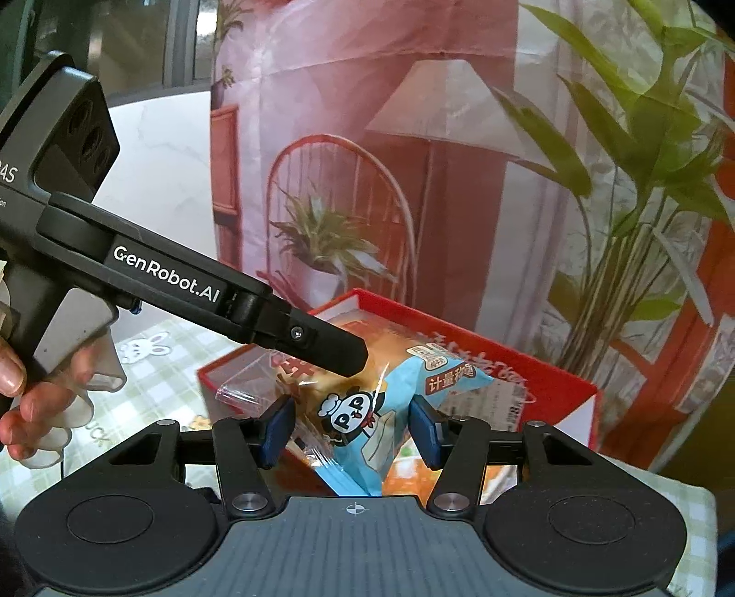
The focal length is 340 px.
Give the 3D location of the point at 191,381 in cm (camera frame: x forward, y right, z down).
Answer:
(43.8, -22.6, 8.8)

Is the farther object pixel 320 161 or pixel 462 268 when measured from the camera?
pixel 320 161

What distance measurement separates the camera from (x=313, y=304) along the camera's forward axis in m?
0.69

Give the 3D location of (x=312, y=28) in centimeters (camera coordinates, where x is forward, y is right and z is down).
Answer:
(47.2, -7.8, -55.2)

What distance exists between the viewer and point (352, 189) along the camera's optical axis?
539mm

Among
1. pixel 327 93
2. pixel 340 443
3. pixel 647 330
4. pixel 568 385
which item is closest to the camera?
pixel 340 443

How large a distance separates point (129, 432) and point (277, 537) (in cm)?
41.0

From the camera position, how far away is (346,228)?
0.58m

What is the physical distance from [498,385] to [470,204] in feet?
0.80

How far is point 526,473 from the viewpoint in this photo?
6.5 cm

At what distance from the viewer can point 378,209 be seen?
52.1 cm

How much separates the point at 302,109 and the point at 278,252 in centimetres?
32.4

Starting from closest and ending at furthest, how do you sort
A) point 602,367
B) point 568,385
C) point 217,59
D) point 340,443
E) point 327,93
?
point 340,443 < point 568,385 < point 602,367 < point 327,93 < point 217,59

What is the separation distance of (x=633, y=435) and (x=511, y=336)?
259 millimetres

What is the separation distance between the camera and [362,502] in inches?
2.25

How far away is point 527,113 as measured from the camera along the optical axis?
0.32m

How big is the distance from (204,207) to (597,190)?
111.8 cm

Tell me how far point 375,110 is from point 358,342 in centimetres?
45.8

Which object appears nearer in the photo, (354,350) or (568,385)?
(354,350)

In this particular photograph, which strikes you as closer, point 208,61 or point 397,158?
point 397,158

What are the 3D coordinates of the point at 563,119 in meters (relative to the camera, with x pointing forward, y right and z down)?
(0.297, 0.249, -0.236)

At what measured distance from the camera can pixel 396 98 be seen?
422 millimetres

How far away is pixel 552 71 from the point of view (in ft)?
0.90
